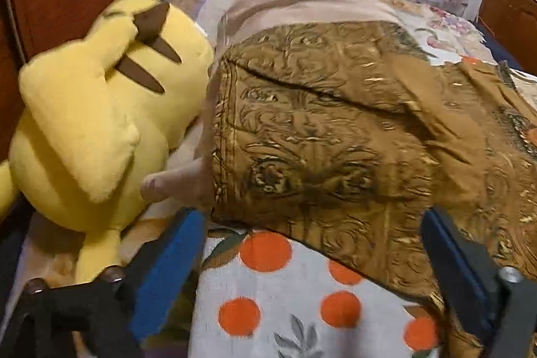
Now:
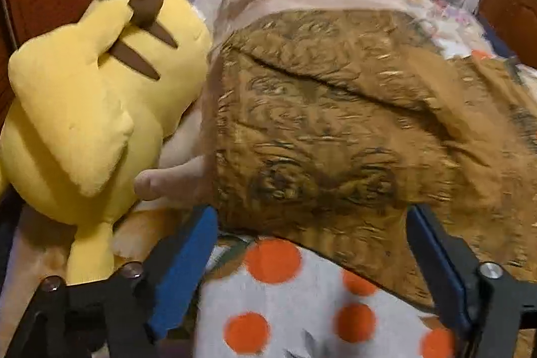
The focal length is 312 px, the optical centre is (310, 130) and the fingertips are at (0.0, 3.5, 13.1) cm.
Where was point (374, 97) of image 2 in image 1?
[359, 102]
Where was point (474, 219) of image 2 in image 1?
[455, 212]
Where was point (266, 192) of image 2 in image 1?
[257, 187]
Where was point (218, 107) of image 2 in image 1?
[215, 114]
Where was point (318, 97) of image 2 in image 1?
[307, 103]
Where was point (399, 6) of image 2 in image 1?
[387, 17]
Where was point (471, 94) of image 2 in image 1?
[460, 98]
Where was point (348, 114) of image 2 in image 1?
[333, 118]
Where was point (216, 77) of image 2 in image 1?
[215, 88]
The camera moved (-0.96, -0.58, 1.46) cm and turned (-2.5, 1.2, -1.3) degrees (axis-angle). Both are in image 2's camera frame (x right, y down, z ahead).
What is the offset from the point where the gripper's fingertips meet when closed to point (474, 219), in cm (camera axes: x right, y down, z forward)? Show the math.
Same point in image 1: (455, 212)
Lens distortion: too large to triangulate
Depth by eye ≈ 14.3 cm
Right of the camera ≈ 8.6 cm
Down from the camera ≈ 4.7 cm
From the fingertips = (right, down, depth) − fingertips = (8.6, 4.7, 14.3) − (0.0, 3.5, 13.1) = (8.6, 1.2, 1.2) cm
Between the fingers? no
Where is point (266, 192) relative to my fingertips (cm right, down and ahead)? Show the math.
Same point in image 1: (257, 187)
Lens distortion: small
Corrected for the turn = (257, 187) rotated by (2.5, -1.2, 1.3) degrees = (250, 172)
Shift in y = 172 − 192 = -20 px
Pixels from centre = 172 − 130 = 42 px
Depth = (focal length × move down − pixels from centre × move ahead) ÷ shift = (312 × (-0.58) − 42 × 1.46) ÷ (-20) = (-180.96 − 61.32) ÷ (-20) = -242.28 ÷ (-20) = 12.1 cm
Right of the camera = (x − centre x) × depth ÷ focal length = (266 − 310) × 12.1 ÷ 312 = -1.7 cm
Down from the camera = (y − centre y) × depth ÷ focal length = (192 − 130) × 12.1 ÷ 312 = 2.4 cm
From the fingertips = (right, down, depth) − fingertips = (-1.7, 2.4, 12.1) − (0.0, 3.5, 13.1) = (-1.7, -1.1, -1.0) cm
Between the fingers? maybe
